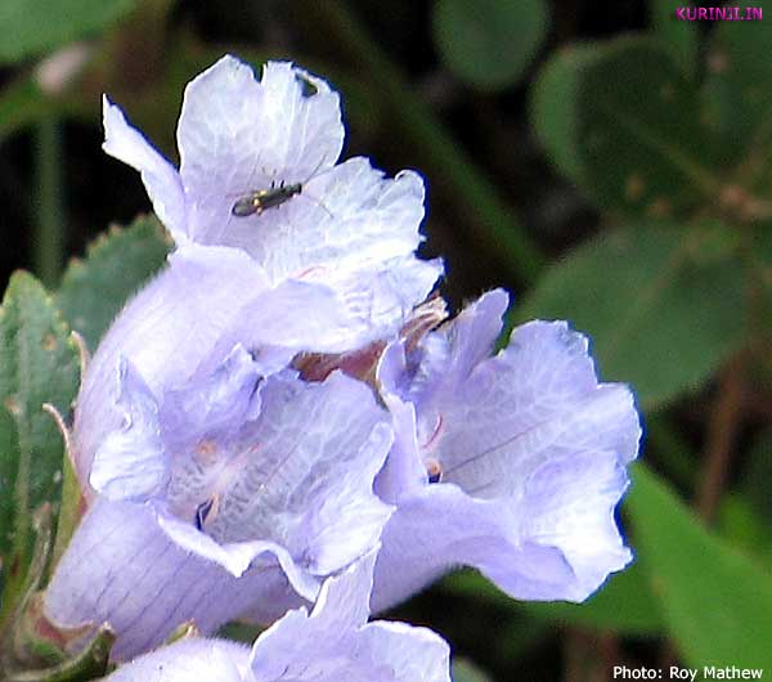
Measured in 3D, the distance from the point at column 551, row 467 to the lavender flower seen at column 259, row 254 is 1 inch.
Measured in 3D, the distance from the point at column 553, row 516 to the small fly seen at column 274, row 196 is 1 inch.
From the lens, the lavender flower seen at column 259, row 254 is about 6 inches away.
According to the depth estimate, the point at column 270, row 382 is 5 inches from the camera.
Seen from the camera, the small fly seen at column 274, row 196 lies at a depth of 6 inches.
